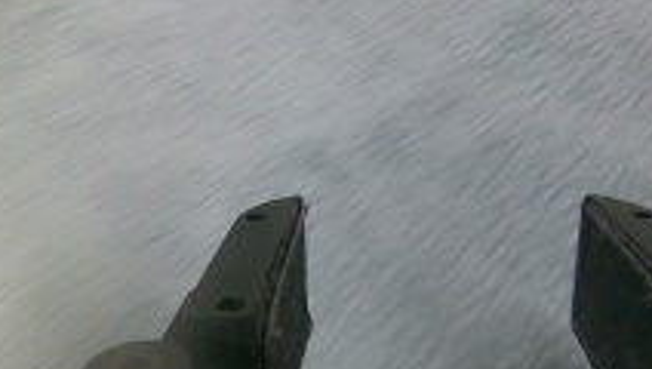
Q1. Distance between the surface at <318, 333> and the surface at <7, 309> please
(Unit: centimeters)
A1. 9.2

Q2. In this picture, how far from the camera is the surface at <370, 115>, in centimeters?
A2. 19.8

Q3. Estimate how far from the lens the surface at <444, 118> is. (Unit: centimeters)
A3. 19.0

